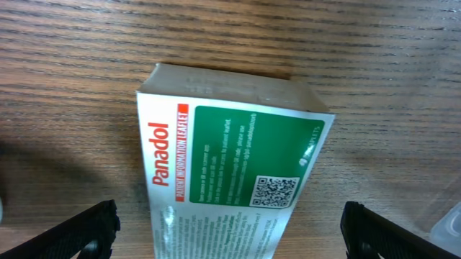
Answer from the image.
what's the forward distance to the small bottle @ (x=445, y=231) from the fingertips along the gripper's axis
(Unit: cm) 3.3
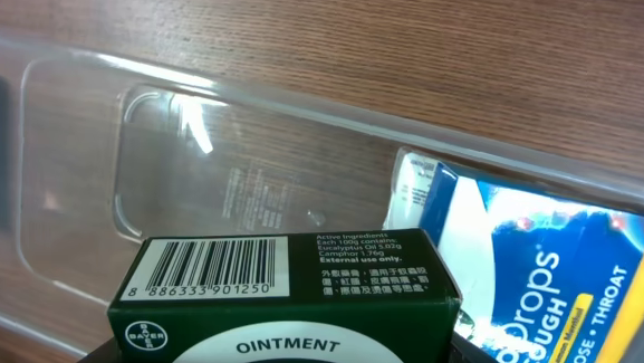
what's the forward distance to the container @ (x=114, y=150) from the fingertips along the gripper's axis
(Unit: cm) 16.7
